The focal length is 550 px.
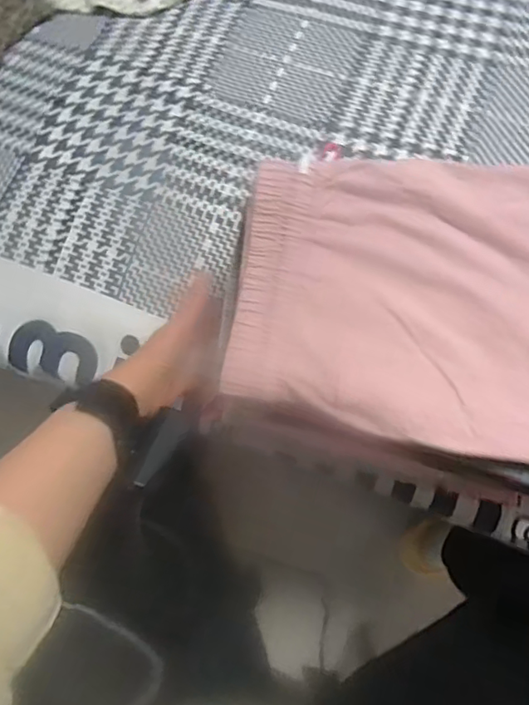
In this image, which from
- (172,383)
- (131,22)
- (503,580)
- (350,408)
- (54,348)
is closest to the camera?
(350,408)

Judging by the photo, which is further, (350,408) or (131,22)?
(131,22)

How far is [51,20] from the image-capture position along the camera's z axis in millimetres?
658

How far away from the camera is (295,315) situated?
0.41 m

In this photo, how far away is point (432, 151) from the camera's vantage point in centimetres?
58.7

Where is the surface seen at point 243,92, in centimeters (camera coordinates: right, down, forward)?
(-2.4, -29.8, 61.5)

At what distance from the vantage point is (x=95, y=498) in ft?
1.28

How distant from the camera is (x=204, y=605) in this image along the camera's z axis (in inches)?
19.37

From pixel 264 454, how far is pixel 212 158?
32.1 cm

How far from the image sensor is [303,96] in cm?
61.2

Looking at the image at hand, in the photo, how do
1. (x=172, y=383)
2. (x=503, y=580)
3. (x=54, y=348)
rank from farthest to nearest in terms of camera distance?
(x=54, y=348)
(x=503, y=580)
(x=172, y=383)

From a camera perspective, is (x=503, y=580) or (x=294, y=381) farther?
(x=503, y=580)

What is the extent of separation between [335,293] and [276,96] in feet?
1.06

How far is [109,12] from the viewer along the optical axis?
2.139 ft

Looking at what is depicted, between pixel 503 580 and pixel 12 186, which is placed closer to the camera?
pixel 503 580

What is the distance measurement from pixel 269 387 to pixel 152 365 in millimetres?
112

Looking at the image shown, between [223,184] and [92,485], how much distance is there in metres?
0.35

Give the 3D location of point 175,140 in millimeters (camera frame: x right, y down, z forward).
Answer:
(-99, -236, 602)

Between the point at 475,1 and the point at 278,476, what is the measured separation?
605 mm

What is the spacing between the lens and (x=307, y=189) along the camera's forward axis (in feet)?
1.34

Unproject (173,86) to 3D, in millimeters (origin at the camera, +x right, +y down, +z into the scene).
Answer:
(-106, -310, 626)

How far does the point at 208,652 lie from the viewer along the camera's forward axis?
46.1cm

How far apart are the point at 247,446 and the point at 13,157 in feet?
1.34
